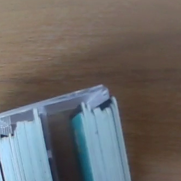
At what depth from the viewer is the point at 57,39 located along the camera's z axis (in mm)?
174

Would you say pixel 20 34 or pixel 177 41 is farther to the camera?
pixel 20 34

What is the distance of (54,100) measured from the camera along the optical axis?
6.41 inches

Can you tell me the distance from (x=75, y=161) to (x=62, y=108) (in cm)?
3.9

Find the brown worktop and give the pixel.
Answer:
(161, 12)

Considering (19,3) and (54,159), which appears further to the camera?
(19,3)

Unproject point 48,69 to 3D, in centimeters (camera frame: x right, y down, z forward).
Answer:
(-3.2, -1.6, 17.2)

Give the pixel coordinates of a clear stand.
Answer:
(36, 113)

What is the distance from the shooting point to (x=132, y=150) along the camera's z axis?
0.154 meters

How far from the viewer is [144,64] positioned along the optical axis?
160mm

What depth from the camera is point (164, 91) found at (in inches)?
6.09

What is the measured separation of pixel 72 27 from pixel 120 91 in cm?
6.2

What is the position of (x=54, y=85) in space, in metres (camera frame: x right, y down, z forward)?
(-0.027, -0.004, 0.170)

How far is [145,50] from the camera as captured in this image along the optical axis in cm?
16.1

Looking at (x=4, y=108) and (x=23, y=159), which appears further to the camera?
(x=4, y=108)

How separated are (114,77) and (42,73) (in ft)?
0.178

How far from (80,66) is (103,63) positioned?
17 mm

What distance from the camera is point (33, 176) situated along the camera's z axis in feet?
0.325

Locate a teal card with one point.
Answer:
[82, 165]

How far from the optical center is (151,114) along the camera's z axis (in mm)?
155
